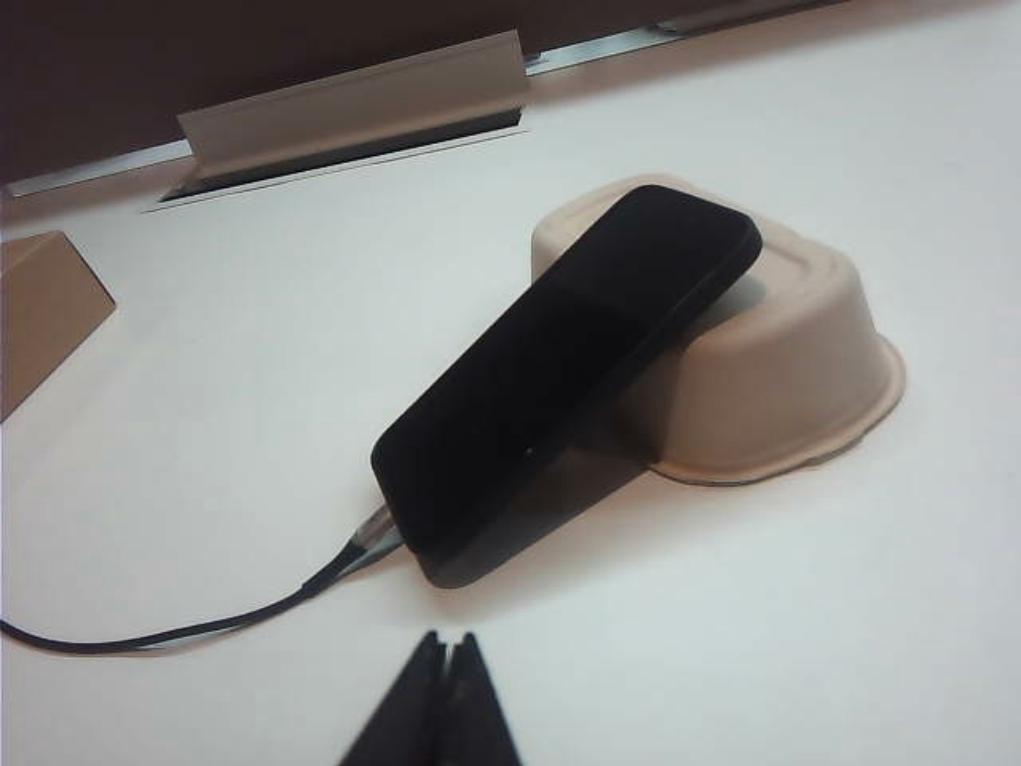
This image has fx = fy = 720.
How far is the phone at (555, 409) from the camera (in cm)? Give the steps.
True size: about 16.4 cm
Endpoints: (413, 552), (747, 218)
Apparent size = sqrt((747 - 413)^2 + (552 - 218)^2) = 472 px
Depth = focal length * true size / apparent size = 720 * 16.4 / 472 = 25.0 cm
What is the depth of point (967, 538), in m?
0.222
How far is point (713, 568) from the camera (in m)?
0.237
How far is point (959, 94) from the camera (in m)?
0.454
